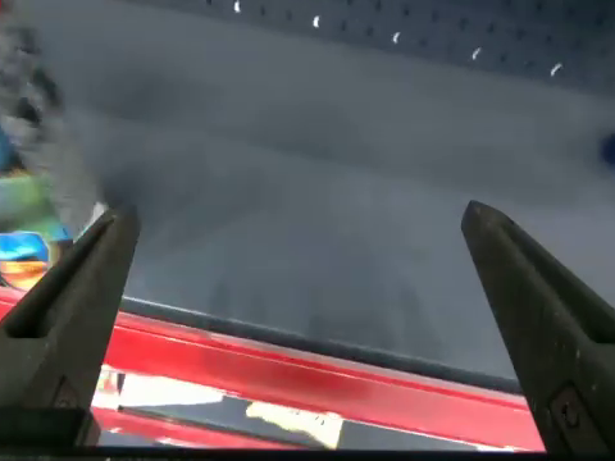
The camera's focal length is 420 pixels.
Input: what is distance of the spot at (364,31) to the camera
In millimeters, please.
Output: about 389 millimeters
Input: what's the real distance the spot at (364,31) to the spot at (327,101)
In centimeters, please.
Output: about 9.0 centimeters
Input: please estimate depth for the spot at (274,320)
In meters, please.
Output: about 0.231 meters
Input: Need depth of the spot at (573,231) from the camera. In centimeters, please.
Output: about 32.0 centimeters
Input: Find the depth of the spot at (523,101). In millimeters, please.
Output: about 400 millimeters
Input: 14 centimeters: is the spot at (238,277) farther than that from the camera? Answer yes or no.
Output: yes
